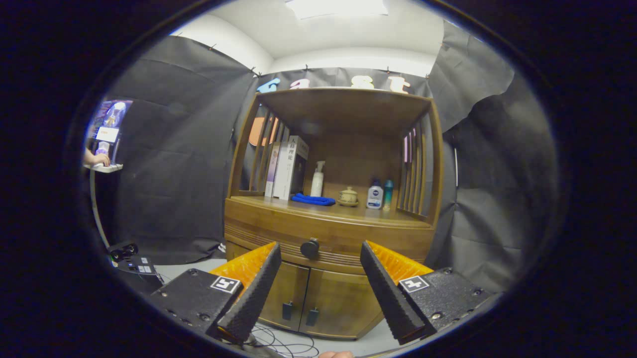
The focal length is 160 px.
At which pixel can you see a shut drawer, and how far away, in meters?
(328,233), 0.321 meters

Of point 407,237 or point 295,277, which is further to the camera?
point 295,277

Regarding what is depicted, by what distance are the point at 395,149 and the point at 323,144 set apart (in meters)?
0.328

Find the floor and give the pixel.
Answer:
(283,343)

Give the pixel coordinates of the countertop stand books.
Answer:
(289, 168)

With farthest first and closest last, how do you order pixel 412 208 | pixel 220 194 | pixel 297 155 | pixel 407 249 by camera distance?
pixel 220 194 → pixel 297 155 → pixel 412 208 → pixel 407 249

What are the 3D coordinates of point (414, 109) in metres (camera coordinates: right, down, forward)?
(0.282, -0.256, 0.383)

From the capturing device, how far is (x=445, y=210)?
725 millimetres

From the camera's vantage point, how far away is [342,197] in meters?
0.605

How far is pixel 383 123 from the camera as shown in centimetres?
53.6

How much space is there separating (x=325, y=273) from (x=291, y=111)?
1.963ft

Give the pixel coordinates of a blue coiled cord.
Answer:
[313,200]

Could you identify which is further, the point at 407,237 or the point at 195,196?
the point at 195,196

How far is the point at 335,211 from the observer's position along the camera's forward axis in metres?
0.443

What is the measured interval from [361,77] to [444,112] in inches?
28.69

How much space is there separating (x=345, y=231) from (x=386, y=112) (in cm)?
43.6

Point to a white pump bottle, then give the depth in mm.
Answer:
(317, 180), 649 mm

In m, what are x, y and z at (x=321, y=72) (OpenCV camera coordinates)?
(-0.011, -1.131, 1.113)

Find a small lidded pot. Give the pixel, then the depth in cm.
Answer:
(348, 196), 59.6 cm

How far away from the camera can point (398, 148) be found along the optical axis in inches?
25.24

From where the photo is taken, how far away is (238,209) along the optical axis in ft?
1.201

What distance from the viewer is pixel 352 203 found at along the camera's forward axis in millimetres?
594

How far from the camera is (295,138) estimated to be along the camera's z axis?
564mm
